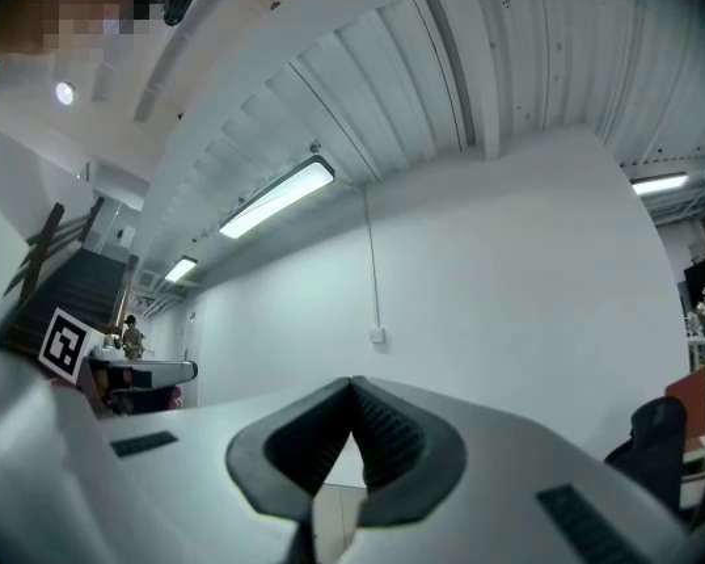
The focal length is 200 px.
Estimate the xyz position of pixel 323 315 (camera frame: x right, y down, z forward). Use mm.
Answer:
(-228, 260, 1507)

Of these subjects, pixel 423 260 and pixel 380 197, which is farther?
pixel 380 197

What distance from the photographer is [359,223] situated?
1572 millimetres

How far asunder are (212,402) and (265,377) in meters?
1.296

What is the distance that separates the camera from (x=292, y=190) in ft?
3.985

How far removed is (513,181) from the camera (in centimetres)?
100.5

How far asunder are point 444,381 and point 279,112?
74.16 inches

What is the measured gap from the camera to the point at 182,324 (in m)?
3.323

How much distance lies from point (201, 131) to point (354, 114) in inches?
37.56

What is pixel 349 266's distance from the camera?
59.36 inches

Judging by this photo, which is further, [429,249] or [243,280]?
[243,280]

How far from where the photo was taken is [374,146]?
1.286m

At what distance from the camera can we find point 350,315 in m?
1.383

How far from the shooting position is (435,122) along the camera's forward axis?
1.074 m

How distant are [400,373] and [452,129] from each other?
66.74 inches

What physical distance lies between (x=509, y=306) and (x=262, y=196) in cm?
167.2

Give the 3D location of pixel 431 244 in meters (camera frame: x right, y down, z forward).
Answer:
(0.513, -0.240, 1.213)

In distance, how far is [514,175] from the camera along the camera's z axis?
3.299 feet

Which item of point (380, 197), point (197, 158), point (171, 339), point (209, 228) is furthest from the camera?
point (171, 339)

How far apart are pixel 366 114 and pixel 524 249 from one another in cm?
127.7

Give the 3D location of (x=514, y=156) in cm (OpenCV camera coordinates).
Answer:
(116.0, -88.6, 102.2)

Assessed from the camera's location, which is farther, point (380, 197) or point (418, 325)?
point (380, 197)

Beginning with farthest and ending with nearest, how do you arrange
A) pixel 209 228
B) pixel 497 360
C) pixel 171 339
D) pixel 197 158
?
1. pixel 171 339
2. pixel 209 228
3. pixel 197 158
4. pixel 497 360
